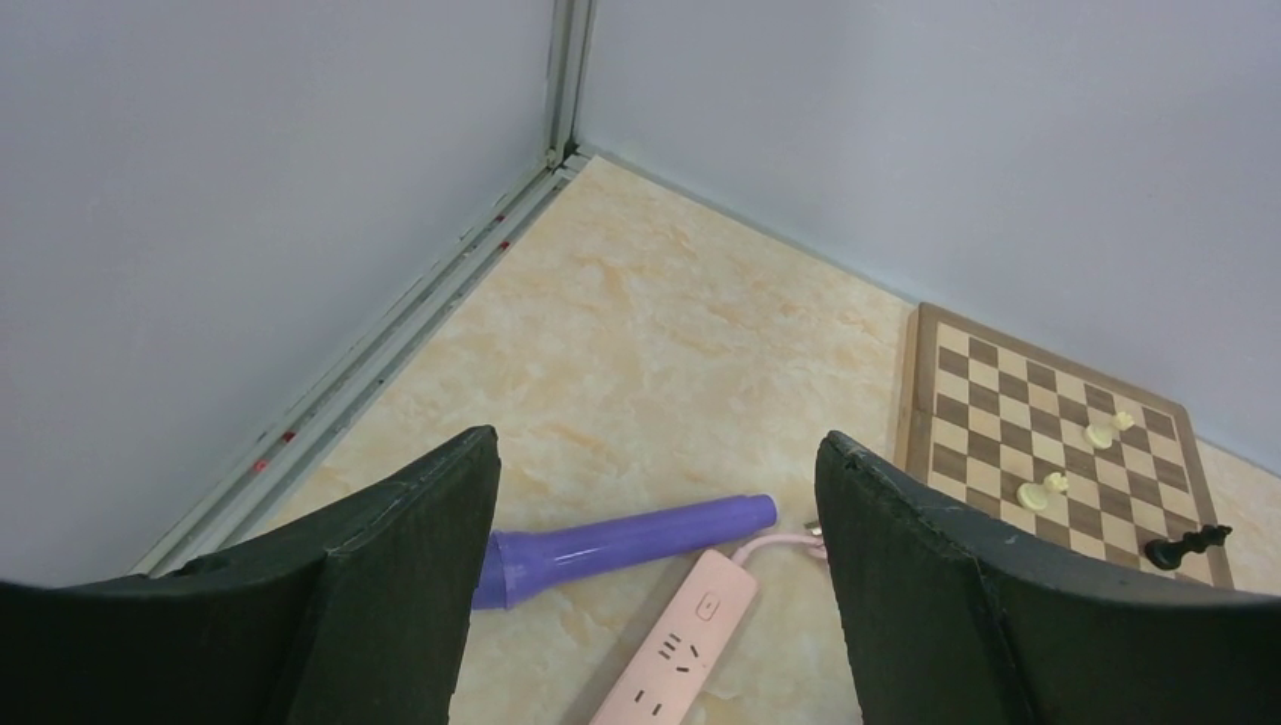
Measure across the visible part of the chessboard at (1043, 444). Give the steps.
True size ≈ 29.7 cm
Edge pixels: (903, 388), (1213, 512)
Apparent size = √((1213 − 903)² + (512 − 388)²) = 334 px
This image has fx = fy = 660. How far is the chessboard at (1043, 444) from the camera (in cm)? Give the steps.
Depth = focal length × true size ÷ apparent size = 660 × 29.7 ÷ 334 = 58.7 cm
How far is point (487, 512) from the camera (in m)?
0.14
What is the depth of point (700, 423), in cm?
54.9
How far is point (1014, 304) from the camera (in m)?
0.68
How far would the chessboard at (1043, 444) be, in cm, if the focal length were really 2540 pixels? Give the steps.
Depth = focal length × true size ÷ apparent size = 2540 × 29.7 ÷ 334 = 225.9 cm
